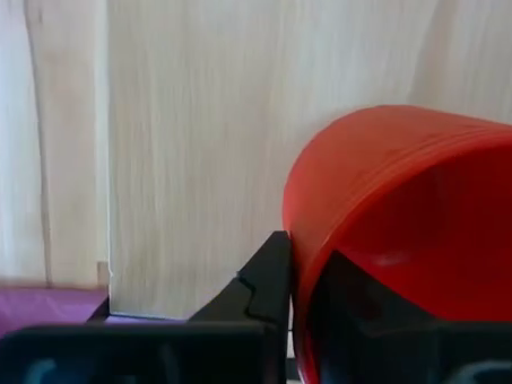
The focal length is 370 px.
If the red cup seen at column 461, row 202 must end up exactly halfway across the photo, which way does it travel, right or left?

left

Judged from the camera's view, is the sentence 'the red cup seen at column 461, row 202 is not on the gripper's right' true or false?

false

